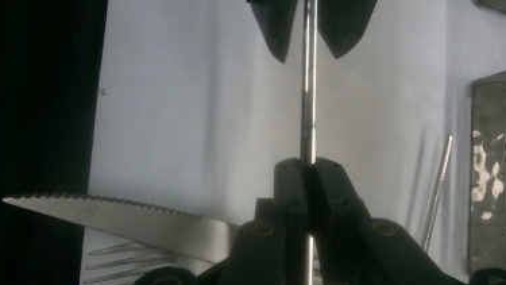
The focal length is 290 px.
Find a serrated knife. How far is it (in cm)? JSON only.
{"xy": [116, 214], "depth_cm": 12.1}
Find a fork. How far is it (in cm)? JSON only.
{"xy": [124, 276], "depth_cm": 13.8}
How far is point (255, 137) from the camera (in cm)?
16.2
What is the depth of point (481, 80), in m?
0.217
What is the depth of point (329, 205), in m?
0.075
